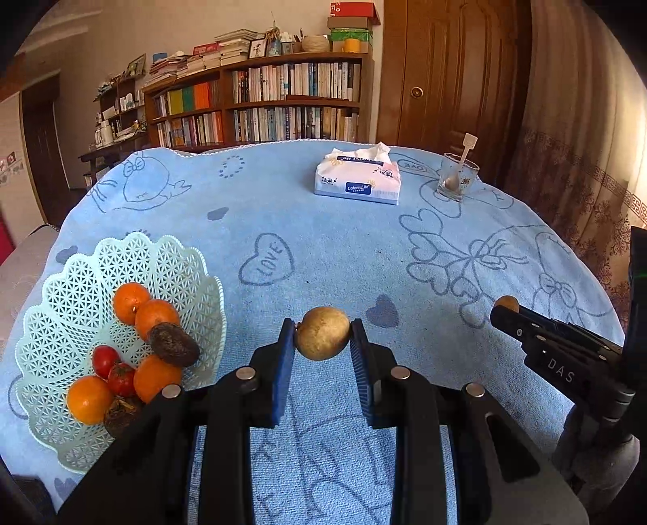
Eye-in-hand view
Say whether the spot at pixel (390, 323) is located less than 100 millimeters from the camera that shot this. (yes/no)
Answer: No.
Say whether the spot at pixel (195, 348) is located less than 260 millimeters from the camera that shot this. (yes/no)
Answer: Yes.
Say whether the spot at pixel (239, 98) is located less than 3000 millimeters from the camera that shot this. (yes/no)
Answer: Yes.
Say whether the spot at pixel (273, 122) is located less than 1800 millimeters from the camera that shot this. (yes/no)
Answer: Yes.
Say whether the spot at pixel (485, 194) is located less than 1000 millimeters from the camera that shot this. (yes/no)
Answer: Yes.
